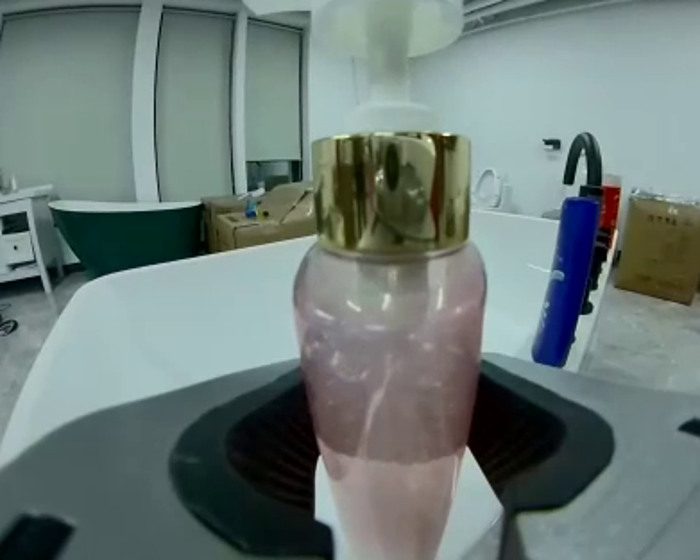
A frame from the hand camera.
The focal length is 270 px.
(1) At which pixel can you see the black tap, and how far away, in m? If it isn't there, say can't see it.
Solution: (x=593, y=165), 0.3 metres
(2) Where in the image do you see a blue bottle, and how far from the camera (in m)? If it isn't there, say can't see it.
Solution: (x=566, y=271), 0.2 metres
